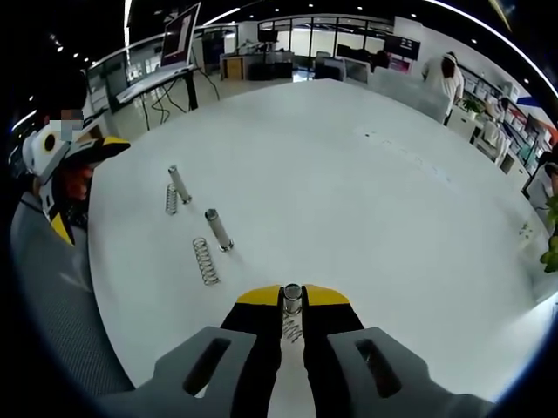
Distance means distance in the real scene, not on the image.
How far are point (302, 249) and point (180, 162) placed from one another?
27.0 cm

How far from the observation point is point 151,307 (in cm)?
13.5

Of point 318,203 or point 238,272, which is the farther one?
point 318,203

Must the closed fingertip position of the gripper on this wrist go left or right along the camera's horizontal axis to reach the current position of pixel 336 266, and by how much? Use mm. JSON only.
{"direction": "right", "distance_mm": 48}

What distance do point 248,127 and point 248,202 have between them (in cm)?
23.0

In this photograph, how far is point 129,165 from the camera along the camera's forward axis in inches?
12.01

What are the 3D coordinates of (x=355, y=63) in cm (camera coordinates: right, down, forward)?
(83.7, -173.3, 162.8)

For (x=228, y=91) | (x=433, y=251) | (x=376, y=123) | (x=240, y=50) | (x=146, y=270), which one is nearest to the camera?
(x=146, y=270)

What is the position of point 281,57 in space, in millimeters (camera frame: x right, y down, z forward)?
(-133, -3872, 3656)

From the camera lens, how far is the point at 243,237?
0.660ft

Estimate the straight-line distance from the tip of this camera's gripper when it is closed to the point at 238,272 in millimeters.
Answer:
71

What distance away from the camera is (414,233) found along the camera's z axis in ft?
0.673

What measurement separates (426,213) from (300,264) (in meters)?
0.216

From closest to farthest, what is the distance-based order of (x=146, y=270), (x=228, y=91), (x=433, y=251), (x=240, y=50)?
(x=146, y=270), (x=433, y=251), (x=228, y=91), (x=240, y=50)

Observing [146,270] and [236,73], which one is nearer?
[146,270]

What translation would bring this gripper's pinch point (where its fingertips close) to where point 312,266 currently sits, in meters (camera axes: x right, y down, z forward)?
(0.023, 0.001, 0.054)

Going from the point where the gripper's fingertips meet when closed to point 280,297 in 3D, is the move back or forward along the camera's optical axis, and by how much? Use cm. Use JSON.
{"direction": "back", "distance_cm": 3.6}

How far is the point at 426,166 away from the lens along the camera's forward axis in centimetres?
32.1

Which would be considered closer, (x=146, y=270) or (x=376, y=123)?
(x=146, y=270)

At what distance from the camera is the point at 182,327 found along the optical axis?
0.420ft

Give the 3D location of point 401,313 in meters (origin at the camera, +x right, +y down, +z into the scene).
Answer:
(0.119, 0.111, 0.139)

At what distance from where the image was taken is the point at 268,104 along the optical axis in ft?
1.615

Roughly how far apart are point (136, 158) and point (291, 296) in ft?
1.487

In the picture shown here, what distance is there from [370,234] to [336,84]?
90.6 cm

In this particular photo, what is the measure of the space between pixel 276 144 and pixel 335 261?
0.242 meters

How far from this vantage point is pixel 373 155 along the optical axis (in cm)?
32.6

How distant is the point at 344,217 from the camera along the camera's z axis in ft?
0.731
